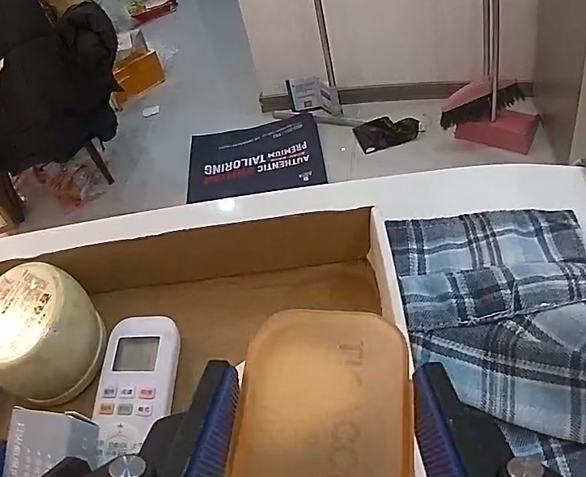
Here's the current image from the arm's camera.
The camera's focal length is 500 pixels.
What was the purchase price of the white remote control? The photo cannot show that.
depth from camera for the tub seen at column 38, row 329 22 cm
From where this photo was taken, how far away is the black jacket seen at column 6, row 61? 112 cm
depth from camera for the orange translucent lid seen at column 321, row 425 11 cm
which one is more distant the surface at column 213, row 39 or the surface at column 152, row 183 the surface at column 213, row 39
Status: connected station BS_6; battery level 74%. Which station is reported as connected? The connected station is BS_6.
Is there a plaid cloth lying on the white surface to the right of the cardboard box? Yes, a plaid cloth is lying to the right of the box.
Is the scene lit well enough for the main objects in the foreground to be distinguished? Yes, the lighting is sufficient to distinguish the main foreground objects.
